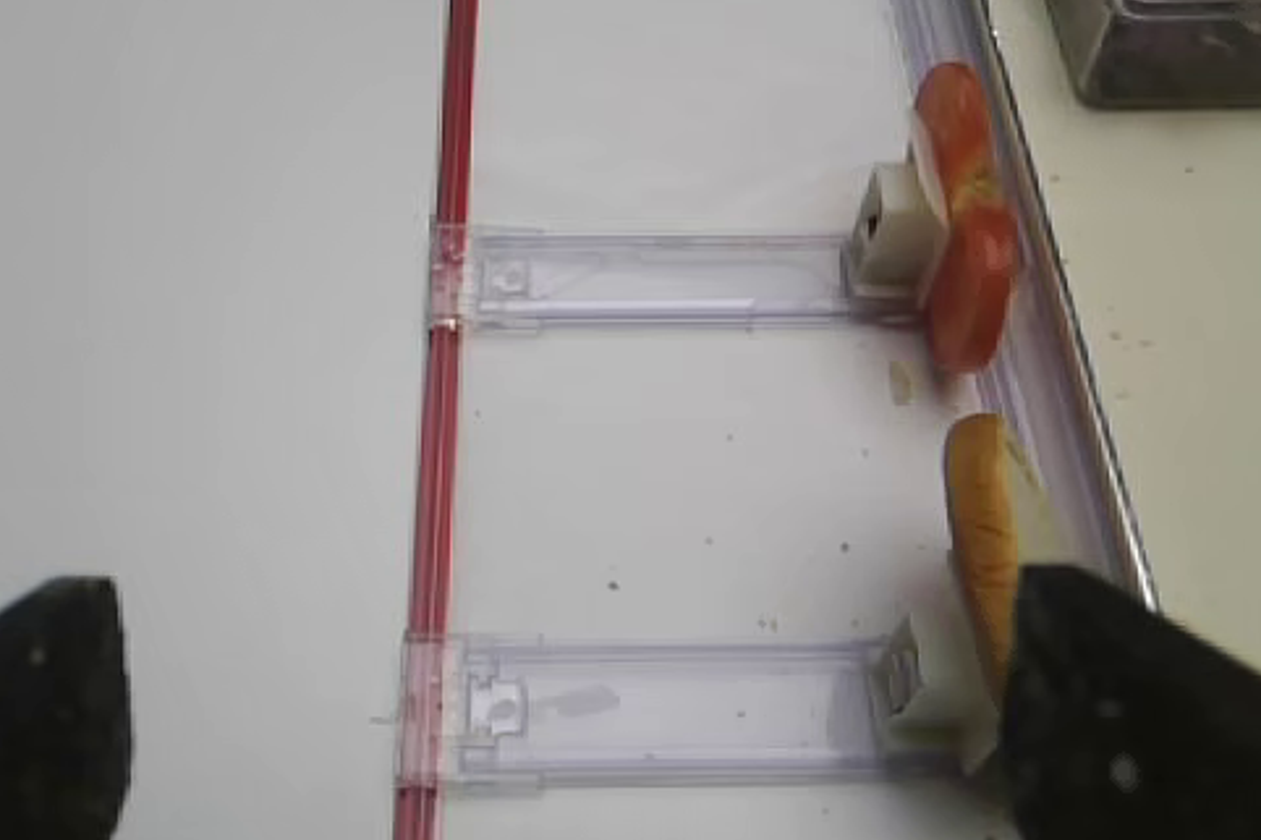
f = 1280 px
<question>Would the red strip at pixel [438, 443] survive a crop that discards the left half of the image?</question>
<answer>No</answer>
<question>If I crop a thin strip at a time from the right side, which of the tomato slice at pixel [966, 304] or the red strip at pixel [438, 443] stays in the picture longer?</question>
<answer>The red strip</answer>
<question>Pushed sideways the short way to the frame's border, which border does the tomato slice at pixel [966, 304] hit, left or right?</question>
<answer>Right</answer>
